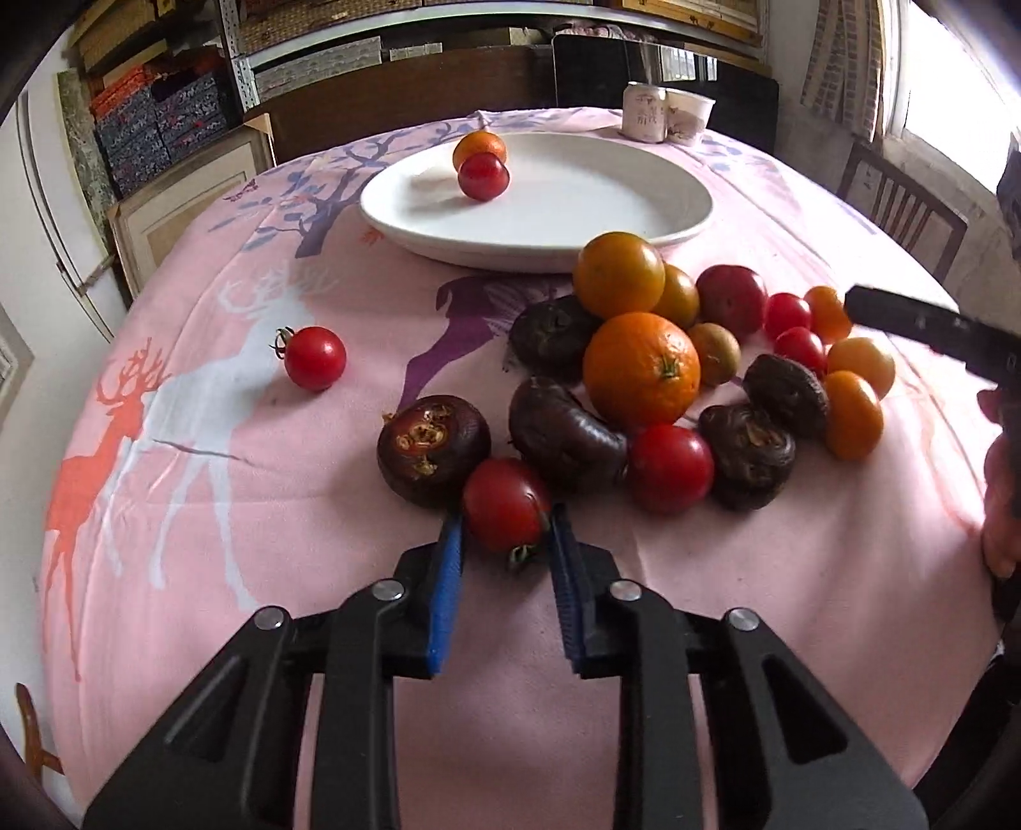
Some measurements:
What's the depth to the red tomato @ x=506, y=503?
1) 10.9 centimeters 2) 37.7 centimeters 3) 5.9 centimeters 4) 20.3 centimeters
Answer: 1)
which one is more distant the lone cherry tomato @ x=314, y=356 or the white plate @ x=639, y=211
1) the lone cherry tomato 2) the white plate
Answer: 2)
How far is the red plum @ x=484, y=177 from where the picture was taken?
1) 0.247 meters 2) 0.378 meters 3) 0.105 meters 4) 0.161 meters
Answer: 1)
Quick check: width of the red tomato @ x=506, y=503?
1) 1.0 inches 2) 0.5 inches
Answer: 1)
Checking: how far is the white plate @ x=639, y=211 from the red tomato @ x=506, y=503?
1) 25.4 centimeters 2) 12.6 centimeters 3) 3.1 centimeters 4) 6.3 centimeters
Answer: 1)
